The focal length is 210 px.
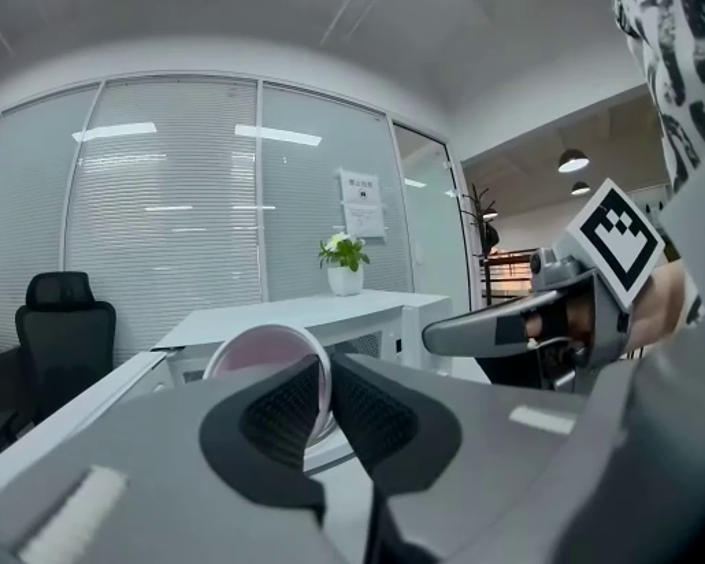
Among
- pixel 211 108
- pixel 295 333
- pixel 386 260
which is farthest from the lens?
pixel 386 260

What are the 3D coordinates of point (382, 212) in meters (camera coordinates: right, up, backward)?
(0.226, 0.499, -1.437)

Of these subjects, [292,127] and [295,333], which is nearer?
[295,333]

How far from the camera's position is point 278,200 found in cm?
102.9

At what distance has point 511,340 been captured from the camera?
12.3cm

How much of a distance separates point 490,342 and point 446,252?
2.051m

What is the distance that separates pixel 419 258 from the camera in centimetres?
173.4

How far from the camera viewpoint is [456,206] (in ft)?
6.934

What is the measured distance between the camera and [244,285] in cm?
95.1

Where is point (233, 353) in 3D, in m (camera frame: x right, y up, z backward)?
(-0.076, -0.049, -0.119)

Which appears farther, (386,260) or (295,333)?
(386,260)

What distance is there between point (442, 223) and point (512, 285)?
45.67 inches

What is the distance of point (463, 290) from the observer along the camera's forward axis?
2156 mm

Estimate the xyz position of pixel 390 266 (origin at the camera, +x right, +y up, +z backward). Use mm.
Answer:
(279, 112, -1488)

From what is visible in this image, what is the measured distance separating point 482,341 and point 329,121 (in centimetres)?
160.4

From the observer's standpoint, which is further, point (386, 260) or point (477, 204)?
point (477, 204)

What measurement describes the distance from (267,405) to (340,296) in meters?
0.409

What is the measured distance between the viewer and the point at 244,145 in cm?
89.9

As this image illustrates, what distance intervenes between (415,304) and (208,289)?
37.30 inches

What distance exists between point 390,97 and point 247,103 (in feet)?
4.665

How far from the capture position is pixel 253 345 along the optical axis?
0.125m

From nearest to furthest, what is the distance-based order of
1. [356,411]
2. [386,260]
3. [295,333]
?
[356,411] < [295,333] < [386,260]

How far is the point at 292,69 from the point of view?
1.002 meters
